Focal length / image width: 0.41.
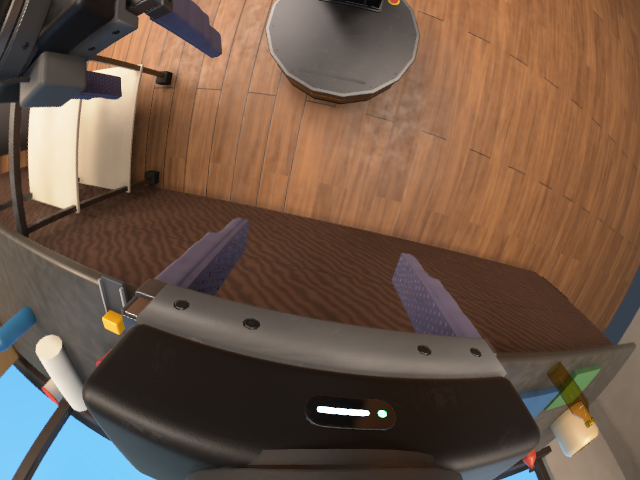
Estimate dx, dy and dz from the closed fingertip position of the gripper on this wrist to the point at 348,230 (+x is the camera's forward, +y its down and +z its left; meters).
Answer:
(1.054, -0.054, -0.133)

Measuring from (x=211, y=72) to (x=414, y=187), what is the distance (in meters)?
1.158

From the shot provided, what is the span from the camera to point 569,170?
1.100 metres

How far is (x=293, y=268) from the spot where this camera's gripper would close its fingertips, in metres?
0.616

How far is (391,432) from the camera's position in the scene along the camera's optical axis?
4.1 centimetres

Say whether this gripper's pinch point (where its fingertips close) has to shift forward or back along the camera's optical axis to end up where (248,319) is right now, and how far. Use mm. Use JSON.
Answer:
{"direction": "back", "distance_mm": 119}

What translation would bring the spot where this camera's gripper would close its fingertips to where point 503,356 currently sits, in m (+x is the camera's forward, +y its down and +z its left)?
(0.266, 0.255, -0.413)

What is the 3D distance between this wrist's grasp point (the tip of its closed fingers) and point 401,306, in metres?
0.606

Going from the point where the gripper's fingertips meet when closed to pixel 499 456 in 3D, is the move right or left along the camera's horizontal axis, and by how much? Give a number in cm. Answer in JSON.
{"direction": "right", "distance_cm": 3.8}

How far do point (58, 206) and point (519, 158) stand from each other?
7.318 feet

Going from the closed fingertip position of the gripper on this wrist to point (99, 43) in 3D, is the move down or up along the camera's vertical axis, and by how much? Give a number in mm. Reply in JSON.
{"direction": "up", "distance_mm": 117}

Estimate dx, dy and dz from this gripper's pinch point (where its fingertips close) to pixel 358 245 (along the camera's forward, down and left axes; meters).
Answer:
(0.901, 0.014, -0.158)

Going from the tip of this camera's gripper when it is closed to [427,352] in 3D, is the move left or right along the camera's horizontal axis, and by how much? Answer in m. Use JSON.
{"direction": "right", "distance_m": 0.029}

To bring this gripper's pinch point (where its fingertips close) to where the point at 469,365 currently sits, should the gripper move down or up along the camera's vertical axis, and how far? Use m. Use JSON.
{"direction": "down", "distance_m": 0.029}

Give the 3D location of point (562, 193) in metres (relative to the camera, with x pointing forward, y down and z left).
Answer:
(1.160, -0.300, -1.564)

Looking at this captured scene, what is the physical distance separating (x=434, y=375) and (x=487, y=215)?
1499 millimetres

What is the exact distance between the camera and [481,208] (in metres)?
1.235

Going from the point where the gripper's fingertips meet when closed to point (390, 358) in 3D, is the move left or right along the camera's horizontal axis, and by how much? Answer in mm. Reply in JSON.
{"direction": "right", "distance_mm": 16}

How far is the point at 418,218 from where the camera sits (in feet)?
4.174

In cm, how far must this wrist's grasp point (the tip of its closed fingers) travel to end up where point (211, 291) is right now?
8.7
